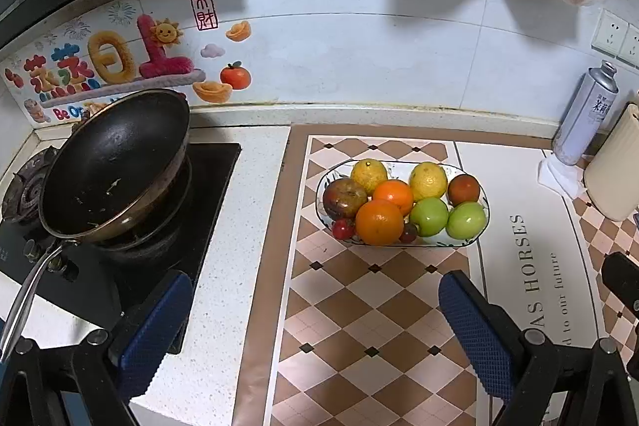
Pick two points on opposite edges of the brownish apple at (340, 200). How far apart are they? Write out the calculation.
Real size ≈ 6.0 cm
Edges: (329, 216), (355, 182)
Apparent size = sqrt((355 - 329)^2 + (216 - 182)^2) = 43 px
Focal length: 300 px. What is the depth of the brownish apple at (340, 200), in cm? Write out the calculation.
Distance from the camera = focal length * real size / apparent size = 300 * 6.0 / 43 = 41.9 cm
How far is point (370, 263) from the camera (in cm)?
42.2
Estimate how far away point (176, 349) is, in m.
0.349
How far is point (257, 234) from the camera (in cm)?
46.7
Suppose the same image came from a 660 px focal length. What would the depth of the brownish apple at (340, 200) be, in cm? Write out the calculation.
Distance from the camera = focal length * real size / apparent size = 660 * 6.0 / 43 = 92.1 cm
